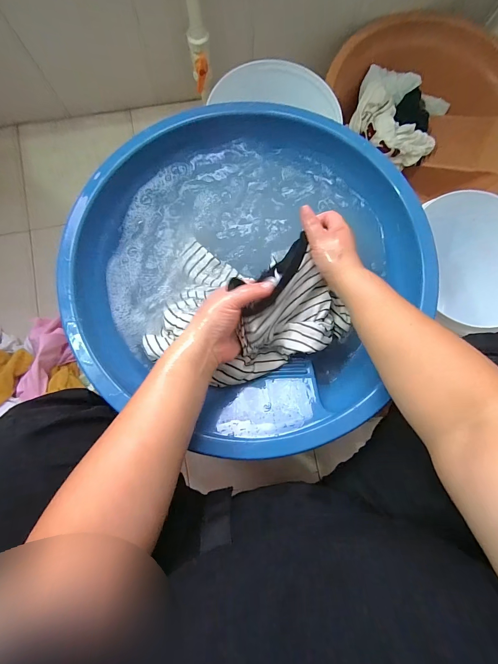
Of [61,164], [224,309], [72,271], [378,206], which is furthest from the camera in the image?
[61,164]

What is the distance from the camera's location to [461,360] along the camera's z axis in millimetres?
278

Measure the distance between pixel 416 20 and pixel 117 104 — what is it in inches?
29.90

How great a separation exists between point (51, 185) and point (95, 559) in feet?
3.182

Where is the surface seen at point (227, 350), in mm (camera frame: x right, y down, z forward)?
(-24, 20, 342)

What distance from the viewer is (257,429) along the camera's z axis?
362mm

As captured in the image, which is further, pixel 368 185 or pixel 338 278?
pixel 368 185

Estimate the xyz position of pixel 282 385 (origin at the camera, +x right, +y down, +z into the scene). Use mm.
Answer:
(44, 69, 392)

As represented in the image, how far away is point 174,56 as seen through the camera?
2.455ft

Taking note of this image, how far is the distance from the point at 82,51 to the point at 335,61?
0.579m

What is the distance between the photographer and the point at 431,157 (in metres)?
0.751

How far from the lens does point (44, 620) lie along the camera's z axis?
18.2cm

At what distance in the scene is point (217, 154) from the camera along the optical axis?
1.575 feet

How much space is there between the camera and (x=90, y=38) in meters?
0.672

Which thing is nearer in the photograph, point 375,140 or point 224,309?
point 224,309

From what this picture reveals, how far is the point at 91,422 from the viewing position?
1.095 ft

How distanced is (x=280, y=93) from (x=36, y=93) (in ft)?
2.045

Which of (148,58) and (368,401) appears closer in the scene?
(368,401)

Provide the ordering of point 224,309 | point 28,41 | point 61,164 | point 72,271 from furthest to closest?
1. point 61,164
2. point 28,41
3. point 72,271
4. point 224,309

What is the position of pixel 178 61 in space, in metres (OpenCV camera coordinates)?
(-0.177, -0.678, 0.758)

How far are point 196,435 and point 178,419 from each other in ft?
0.241

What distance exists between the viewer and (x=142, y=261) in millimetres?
459

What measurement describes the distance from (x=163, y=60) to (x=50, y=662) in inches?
40.80
